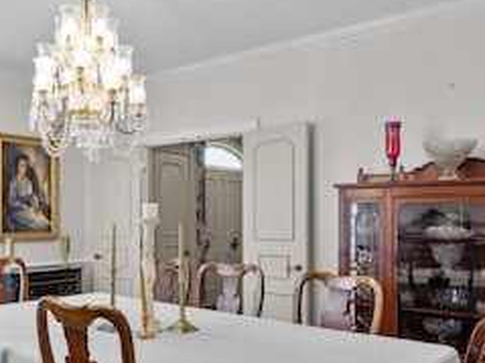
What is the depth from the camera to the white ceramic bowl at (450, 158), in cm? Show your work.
Opposite edges: (423, 144), (477, 144)
Real size across the line of sight ≈ 31.2 cm
Size in pixels = 477 - 423 = 54 px
Focal length ≈ 560 px
Distance from the camera = focal length · real size / size in pixels = 560 · 31.2 / 54 = 323.6 cm
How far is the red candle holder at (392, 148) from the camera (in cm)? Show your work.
Opposite edges: (393, 120), (393, 175)
Real size across the line of sight ≈ 34.1 cm
Size in pixels = 175 - 120 = 55 px
Distance from the camera = focal length · real size / size in pixels = 560 · 34.1 / 55 = 347.2 cm
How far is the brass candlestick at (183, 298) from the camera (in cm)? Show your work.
Opposite edges: (186, 258), (179, 332)
Real size across the line of sight ≈ 34.5 cm
Size in pixels = √((186 - 179)² + (332 - 258)²) = 74 px
Distance from the camera = focal length · real size / size in pixels = 560 · 34.5 / 74 = 261.1 cm
